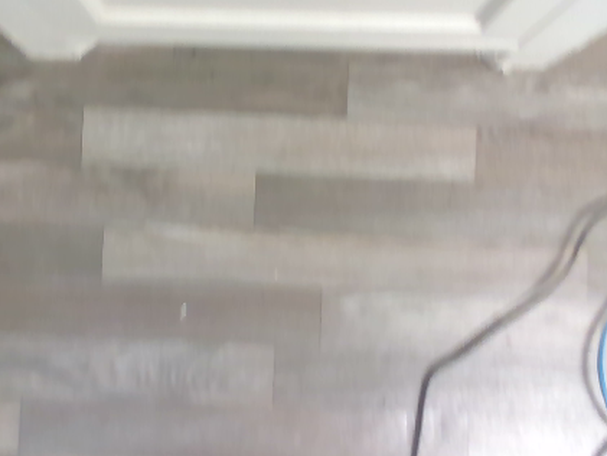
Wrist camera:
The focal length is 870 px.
Q: Estimate how far from the lens the grey plank floor at x=176, y=292 is. Report lengths in cm.
A: Approximately 96.4 cm.
Q: Depth ordering question: the spot at pixel x=596, y=106 in front of the spot at pixel x=440, y=36 relative to the camera?
A: No.
Q: I'm checking: the spot at pixel x=97, y=354 further than 230 cm from the camera?
A: No.
